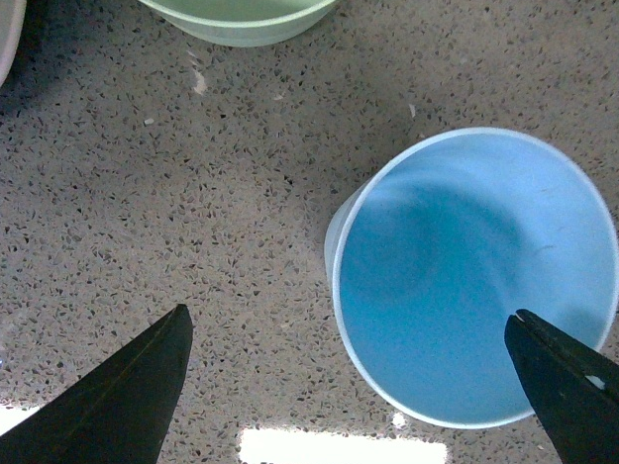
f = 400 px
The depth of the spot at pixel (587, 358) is 78 millimeters.
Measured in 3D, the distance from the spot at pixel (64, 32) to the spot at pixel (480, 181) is 176 millimeters.
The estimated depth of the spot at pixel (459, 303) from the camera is 153 millimeters.
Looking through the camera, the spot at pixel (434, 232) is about 181 millimeters away.
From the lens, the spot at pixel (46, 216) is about 166 millimeters away.
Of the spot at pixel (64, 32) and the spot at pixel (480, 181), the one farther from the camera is the spot at pixel (64, 32).
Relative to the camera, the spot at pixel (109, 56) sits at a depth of 167 millimeters.
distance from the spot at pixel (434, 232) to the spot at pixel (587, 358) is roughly 106 millimeters
